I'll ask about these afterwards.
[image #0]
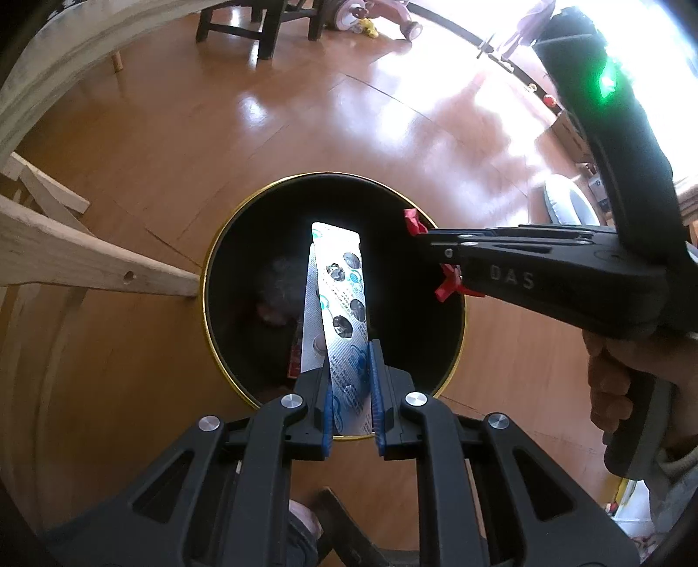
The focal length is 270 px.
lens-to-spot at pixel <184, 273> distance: 34.6 cm.
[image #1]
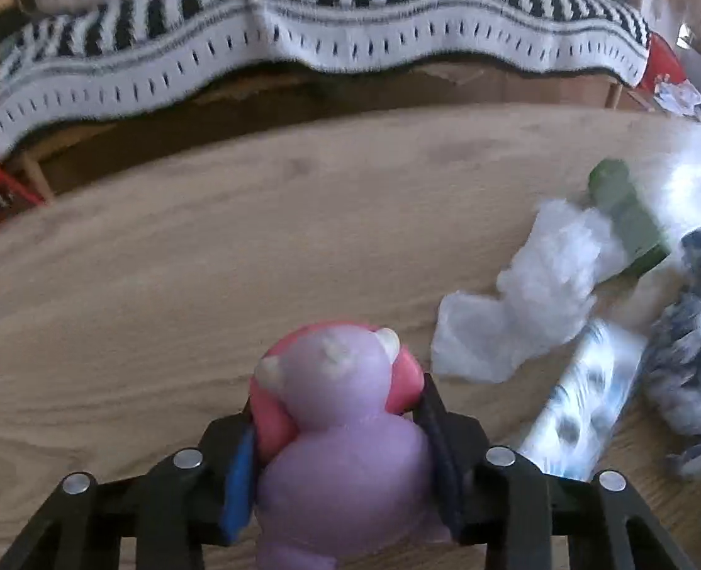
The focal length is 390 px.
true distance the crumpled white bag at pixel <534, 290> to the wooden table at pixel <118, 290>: 20.5 cm.
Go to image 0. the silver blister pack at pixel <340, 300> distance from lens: 13.0 cm.
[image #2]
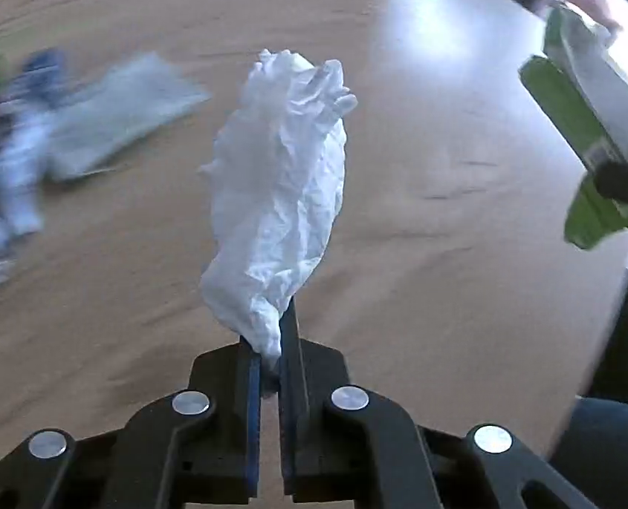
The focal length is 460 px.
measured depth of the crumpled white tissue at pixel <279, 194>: 11.7 cm.
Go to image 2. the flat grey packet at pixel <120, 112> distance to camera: 24.6 cm.
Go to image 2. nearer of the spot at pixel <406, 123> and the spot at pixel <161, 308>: The spot at pixel <161, 308>.
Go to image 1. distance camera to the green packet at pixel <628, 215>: 18.3 cm.
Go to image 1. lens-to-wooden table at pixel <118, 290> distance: 18.4 cm.
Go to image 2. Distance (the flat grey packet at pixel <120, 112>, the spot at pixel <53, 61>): 5.6 cm.
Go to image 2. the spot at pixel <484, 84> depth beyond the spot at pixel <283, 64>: 24.2 cm.
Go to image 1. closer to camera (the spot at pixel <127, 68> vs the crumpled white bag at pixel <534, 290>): The crumpled white bag at pixel <534, 290>.
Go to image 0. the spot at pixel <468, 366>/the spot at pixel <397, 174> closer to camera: The spot at pixel <468, 366>.
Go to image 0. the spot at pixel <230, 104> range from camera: 56.9 cm.
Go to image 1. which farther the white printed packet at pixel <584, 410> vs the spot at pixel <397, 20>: The spot at pixel <397, 20>.
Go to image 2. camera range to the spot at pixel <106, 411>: 17.9 cm.
